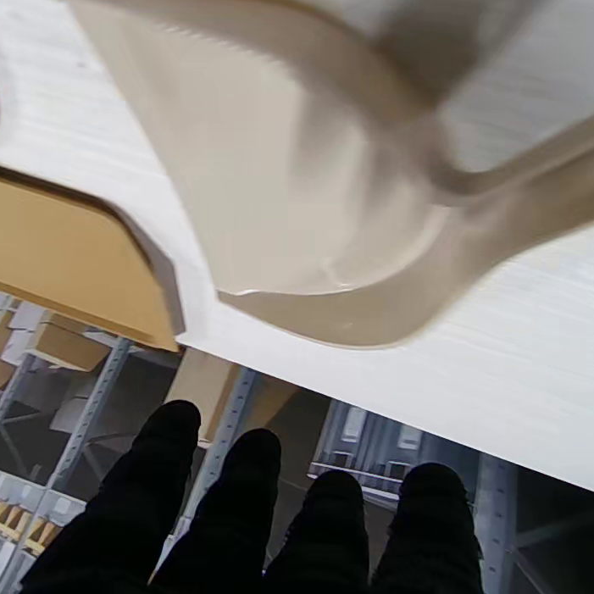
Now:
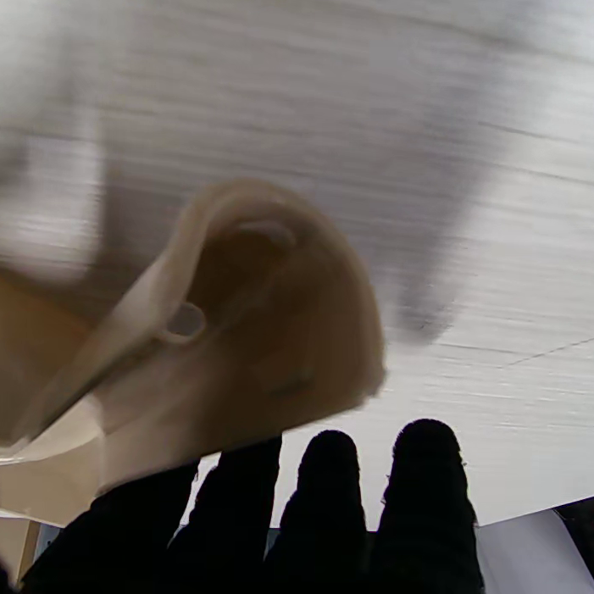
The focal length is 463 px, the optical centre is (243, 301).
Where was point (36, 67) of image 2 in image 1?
out of view
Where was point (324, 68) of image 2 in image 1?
out of view
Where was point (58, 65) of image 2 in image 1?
out of view
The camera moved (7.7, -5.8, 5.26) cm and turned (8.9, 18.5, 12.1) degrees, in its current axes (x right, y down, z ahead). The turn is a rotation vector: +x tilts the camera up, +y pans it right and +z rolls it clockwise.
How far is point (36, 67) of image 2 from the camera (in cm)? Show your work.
Match in image 1: out of view, so can't triangulate
Depth by eye: about 8.9 cm
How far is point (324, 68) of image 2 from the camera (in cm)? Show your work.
Match in image 1: out of view, so can't triangulate
Depth by eye: about 8.7 cm
